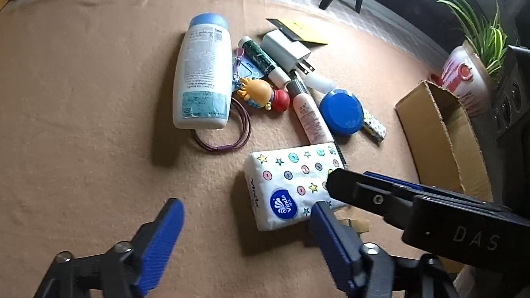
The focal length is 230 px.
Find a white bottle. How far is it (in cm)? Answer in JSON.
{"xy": [202, 86], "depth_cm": 15.6}
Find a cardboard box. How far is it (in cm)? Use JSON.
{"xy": [439, 128], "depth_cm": 20.1}
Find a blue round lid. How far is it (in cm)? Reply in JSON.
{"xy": [342, 111], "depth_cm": 21.2}
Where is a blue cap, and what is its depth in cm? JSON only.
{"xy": [212, 19], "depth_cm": 20.5}
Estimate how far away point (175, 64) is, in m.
0.204
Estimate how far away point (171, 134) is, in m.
0.172
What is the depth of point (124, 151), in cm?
15.5
